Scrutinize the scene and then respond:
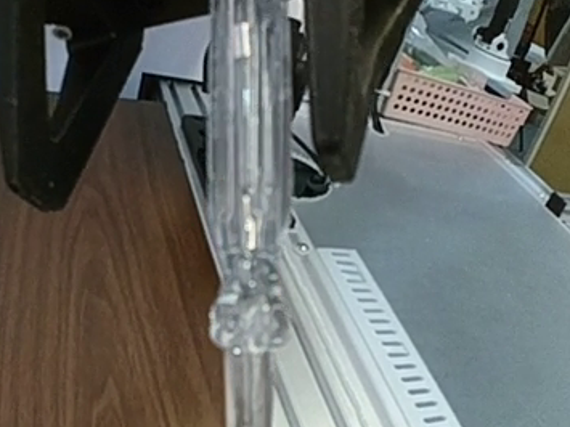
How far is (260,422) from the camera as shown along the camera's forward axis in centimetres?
8.1

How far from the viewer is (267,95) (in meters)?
0.083

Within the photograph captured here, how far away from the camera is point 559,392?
14.85 inches

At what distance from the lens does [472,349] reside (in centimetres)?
39.4

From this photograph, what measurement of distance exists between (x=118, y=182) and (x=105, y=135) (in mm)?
87

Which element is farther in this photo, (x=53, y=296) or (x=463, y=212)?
(x=463, y=212)

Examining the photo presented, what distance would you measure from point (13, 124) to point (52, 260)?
0.894 ft

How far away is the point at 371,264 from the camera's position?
1.490 feet

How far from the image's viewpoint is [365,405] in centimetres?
31.8

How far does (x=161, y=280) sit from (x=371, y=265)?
0.594ft

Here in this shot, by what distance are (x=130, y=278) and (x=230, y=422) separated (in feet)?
0.940

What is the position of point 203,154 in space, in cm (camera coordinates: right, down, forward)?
(-7.9, -5.7, 51.6)

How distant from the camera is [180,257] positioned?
389mm

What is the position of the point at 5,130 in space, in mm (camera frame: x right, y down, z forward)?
(-55, -16, 96)

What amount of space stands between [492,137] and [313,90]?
0.863m

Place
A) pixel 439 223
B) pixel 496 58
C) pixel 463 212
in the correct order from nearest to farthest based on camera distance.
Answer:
1. pixel 439 223
2. pixel 463 212
3. pixel 496 58

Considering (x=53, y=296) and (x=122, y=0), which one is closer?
(x=122, y=0)

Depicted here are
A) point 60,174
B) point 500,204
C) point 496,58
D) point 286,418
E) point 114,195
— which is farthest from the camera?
point 496,58

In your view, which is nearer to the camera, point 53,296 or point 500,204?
point 53,296

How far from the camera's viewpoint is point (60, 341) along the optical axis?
28.8 cm

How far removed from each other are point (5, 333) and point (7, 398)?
4.7 cm

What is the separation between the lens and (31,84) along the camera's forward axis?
0.100m

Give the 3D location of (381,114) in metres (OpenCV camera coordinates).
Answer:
(0.143, -0.145, 0.784)
